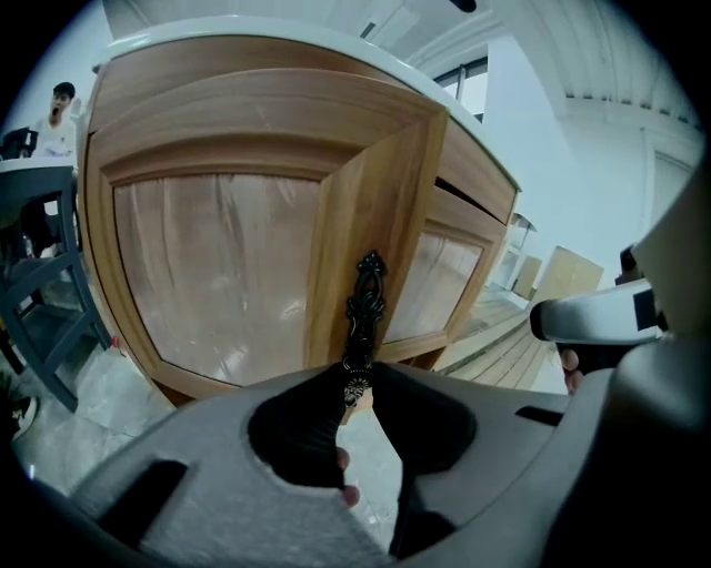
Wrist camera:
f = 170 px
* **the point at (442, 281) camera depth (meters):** 0.241
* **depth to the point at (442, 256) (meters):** 0.215
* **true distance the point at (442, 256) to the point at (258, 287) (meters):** 0.226
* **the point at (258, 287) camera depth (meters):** 0.145
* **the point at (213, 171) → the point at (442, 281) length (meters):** 0.294
